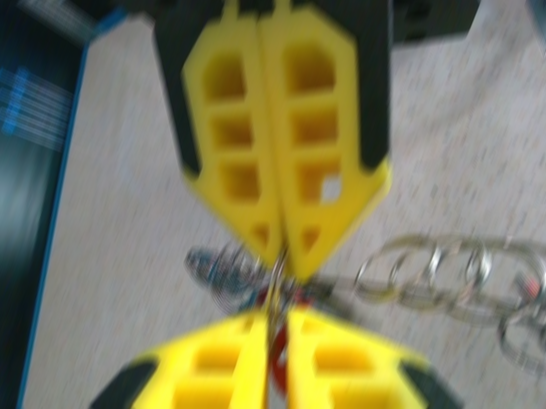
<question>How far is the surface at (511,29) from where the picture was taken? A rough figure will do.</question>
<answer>27 centimeters.</answer>
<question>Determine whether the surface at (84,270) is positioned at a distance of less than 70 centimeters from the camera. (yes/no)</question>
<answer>Yes.</answer>
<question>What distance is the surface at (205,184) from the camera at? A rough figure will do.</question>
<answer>8 centimeters.</answer>
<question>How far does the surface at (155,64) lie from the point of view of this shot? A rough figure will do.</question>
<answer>55 centimeters.</answer>
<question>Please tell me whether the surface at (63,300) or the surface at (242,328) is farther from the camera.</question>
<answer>The surface at (63,300).</answer>
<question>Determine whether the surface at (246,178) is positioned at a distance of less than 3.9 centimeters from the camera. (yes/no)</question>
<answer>No.</answer>
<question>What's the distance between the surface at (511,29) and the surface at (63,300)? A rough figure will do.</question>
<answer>65 centimeters.</answer>
